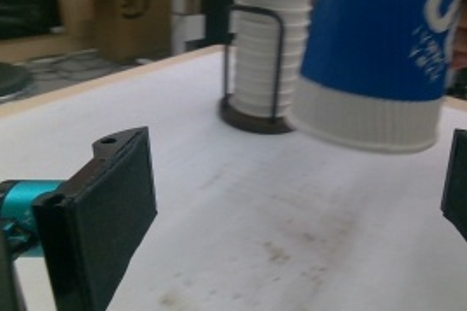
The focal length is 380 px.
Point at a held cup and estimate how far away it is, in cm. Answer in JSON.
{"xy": [374, 42], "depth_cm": 15.2}
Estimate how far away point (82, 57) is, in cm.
264.3
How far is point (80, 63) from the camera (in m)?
2.539
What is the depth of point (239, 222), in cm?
28.0
